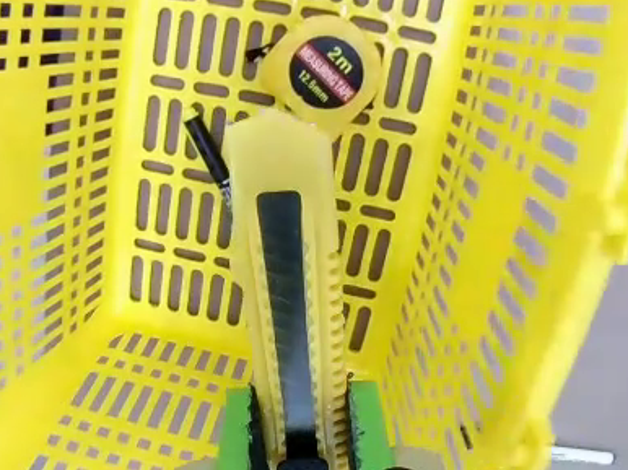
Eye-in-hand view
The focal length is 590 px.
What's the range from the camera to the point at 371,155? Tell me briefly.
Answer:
The point at 371,155 appears at a camera distance of 343mm.
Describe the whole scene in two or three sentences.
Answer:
A gripper with green pads holds a yellow and black utility knife over a bright yellow plastic basket with slotted sides. Inside the basket are a small round yellow tape measure and a black pen-like object. A grey surface and part of a white object are visible outside the basket at the lower right.
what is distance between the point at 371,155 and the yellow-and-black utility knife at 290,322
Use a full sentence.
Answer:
Taking depth into account, the point at 371,155 and the yellow-and-black utility knife at 290,322 are 233mm apart.
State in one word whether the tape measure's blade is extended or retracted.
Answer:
Retracted
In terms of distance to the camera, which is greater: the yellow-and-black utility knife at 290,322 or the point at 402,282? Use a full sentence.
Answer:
Of the yellow-and-black utility knife at 290,322 and the point at 402,282, the more remote from the camera is the point at 402,282.
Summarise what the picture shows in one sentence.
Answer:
A gripper with green pads is holding a yellow utility knife above a yellow slotted basket that has a tape measure in it.
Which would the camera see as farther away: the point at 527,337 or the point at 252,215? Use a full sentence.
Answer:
Out of the point at 527,337 and the point at 252,215, the one further from the camera is the point at 527,337.
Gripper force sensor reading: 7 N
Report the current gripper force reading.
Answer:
7 N
